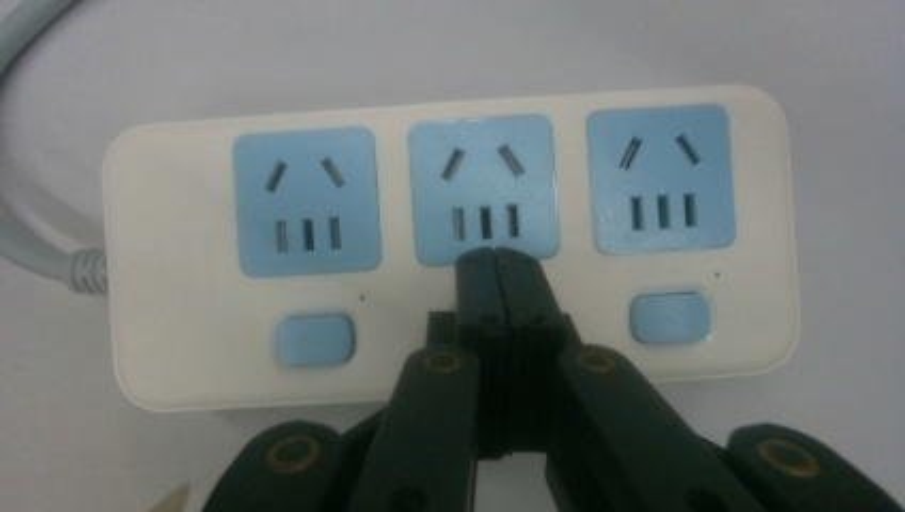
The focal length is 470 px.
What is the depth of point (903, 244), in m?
0.140
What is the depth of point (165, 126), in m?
0.111
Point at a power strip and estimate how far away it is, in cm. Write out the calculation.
Position in the image: (297, 218)
Edge pixels: (110, 272), (789, 225)
Size in pixels = sqrt((789 - 110)^2 + (272 - 225)^2) = 681 px
Real size ≈ 16.2 cm
Distance = focal length * real size / size in pixels = 470 * 16.2 / 681 = 11.2 cm
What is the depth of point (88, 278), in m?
0.120
